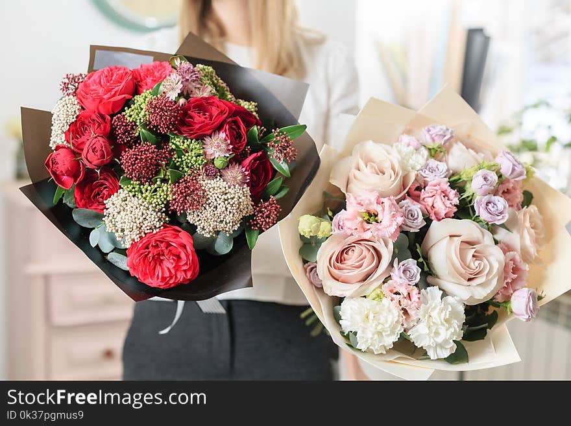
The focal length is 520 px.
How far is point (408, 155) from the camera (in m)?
0.689
